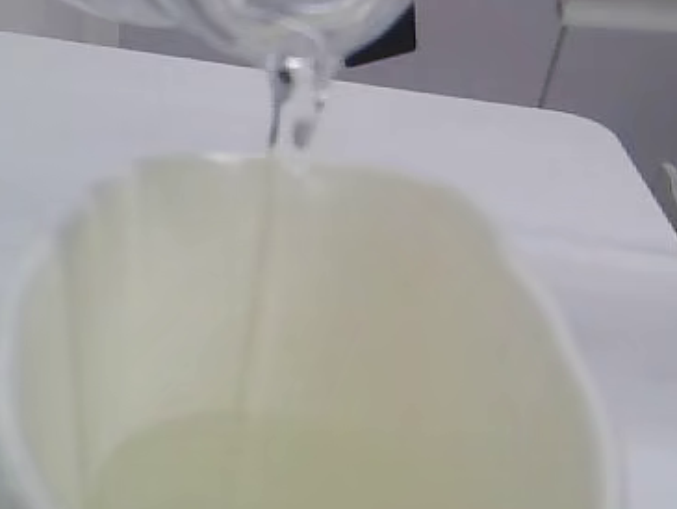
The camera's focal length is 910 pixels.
| the point at <585, 127> to the point at <579, 104> straight line (centimetres) | 109.5 |
| extra depth of the point at <447, 39> over the point at <536, 261> (centimetres) | 108.7 |
| sensor-to-point at <340, 130> distance (centimetres) | 46.1 |
